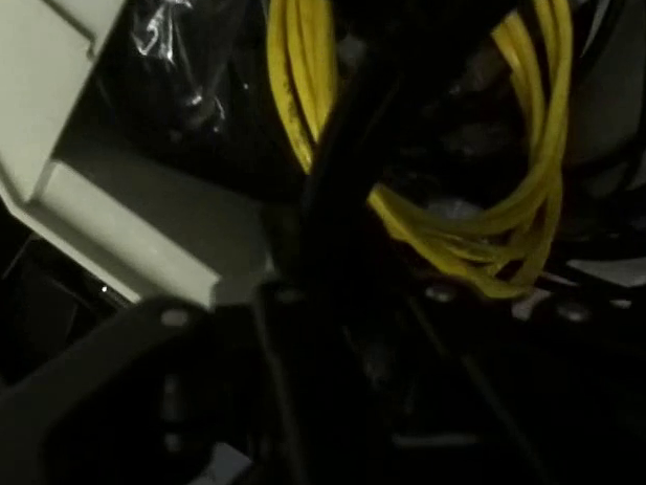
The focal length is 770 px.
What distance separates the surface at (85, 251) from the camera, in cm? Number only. 21.5
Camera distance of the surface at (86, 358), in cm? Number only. 10.2
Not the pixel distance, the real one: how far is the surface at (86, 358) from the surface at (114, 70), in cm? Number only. 16.3
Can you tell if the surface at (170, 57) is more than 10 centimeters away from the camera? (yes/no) Yes
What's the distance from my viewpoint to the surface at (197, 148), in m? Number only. 0.256
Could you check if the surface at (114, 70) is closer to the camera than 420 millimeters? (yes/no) Yes
